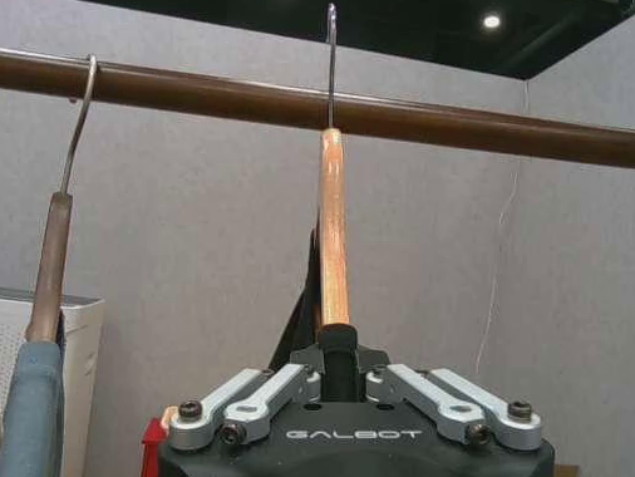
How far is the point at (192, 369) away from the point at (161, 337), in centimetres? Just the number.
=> 10.2
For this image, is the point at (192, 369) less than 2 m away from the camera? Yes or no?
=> Yes
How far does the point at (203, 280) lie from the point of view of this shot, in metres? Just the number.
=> 1.104
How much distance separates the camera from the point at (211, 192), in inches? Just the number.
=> 43.6
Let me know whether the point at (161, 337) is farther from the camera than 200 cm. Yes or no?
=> No
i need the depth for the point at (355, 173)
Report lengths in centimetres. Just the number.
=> 121.3
